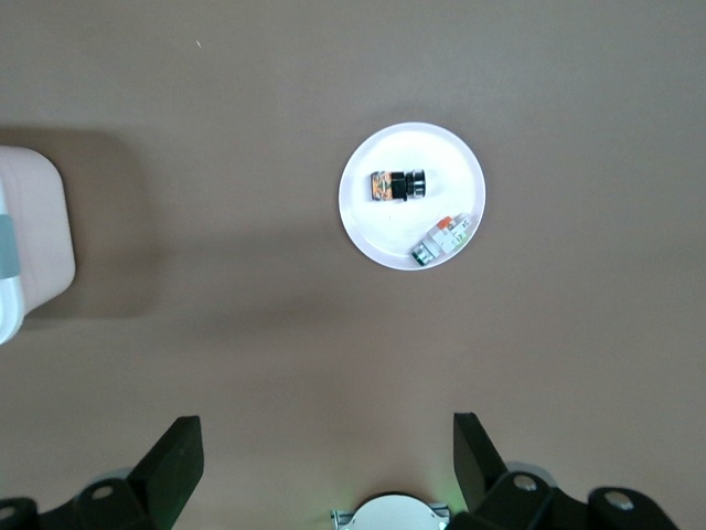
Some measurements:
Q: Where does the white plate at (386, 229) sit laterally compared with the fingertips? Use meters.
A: 0.056 to the right
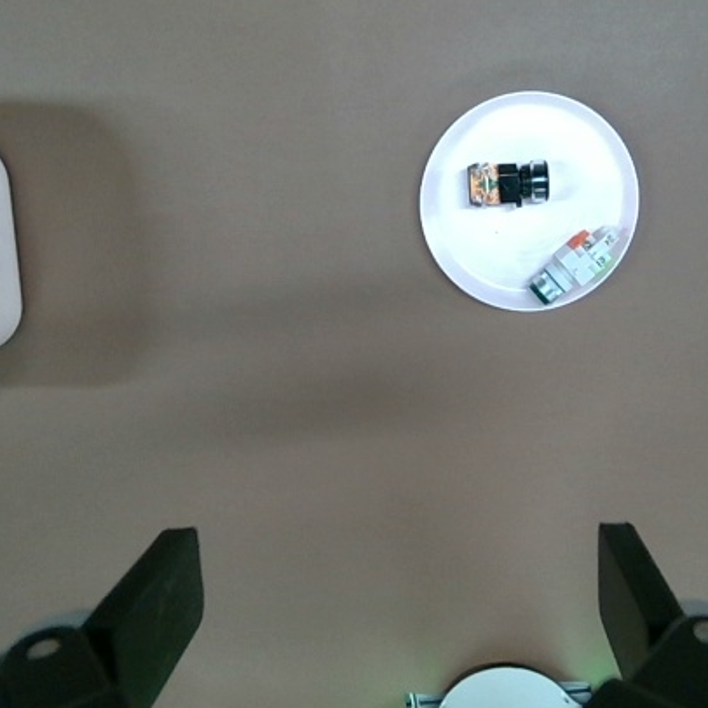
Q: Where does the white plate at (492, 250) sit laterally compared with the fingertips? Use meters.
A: 0.058 to the right
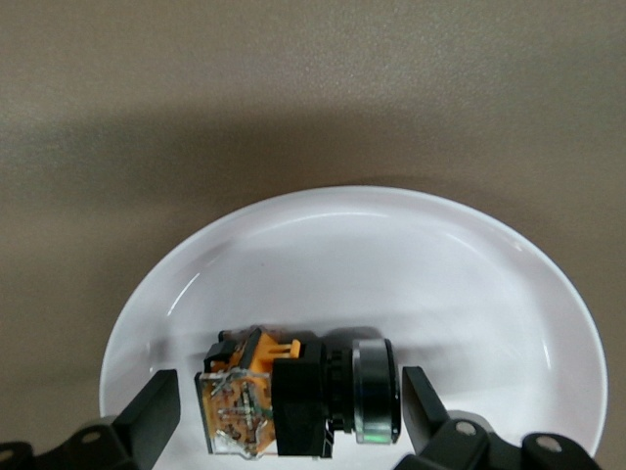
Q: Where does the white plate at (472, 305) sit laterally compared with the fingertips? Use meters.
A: 0.070 to the right
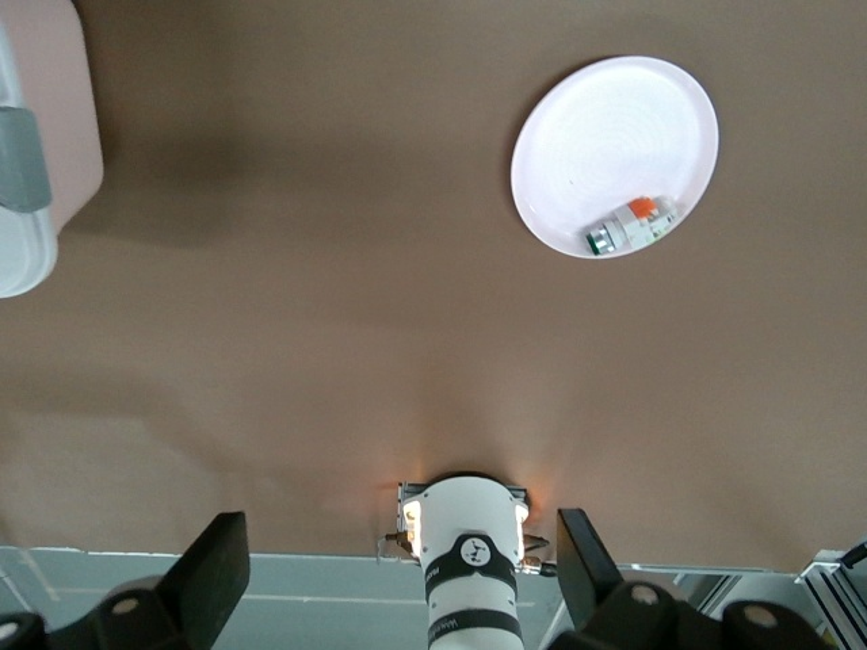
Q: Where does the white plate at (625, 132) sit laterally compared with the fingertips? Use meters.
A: 0.184 to the right
